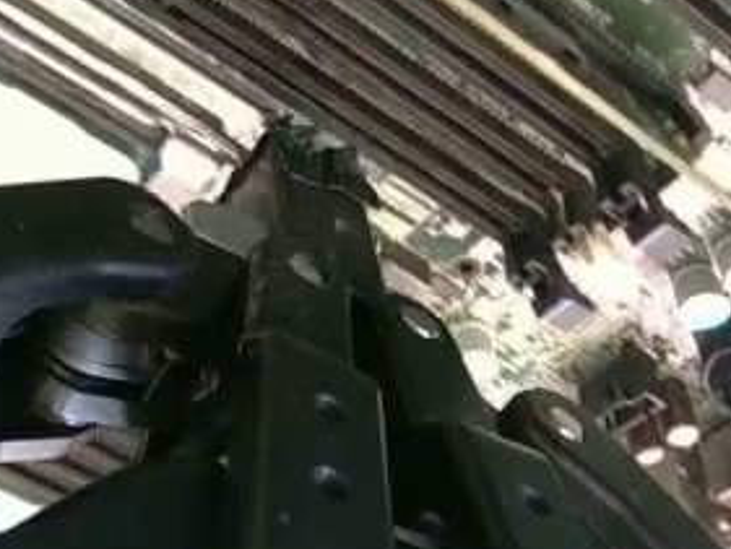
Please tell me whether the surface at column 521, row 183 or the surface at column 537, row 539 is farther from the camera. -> the surface at column 521, row 183
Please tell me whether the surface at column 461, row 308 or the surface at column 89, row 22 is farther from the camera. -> the surface at column 461, row 308
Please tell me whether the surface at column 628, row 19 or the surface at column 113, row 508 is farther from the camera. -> the surface at column 628, row 19
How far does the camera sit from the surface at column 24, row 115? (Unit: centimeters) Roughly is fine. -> approximately 16 centimeters
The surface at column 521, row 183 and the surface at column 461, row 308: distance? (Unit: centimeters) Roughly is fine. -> approximately 3 centimeters
